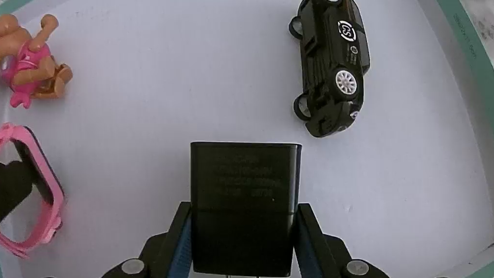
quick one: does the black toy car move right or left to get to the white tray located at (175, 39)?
Left
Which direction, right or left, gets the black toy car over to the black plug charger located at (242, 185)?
Left
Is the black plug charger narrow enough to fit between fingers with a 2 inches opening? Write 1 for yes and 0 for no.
1
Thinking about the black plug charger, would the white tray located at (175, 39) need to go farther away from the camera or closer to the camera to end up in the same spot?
Closer
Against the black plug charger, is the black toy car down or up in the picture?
Up
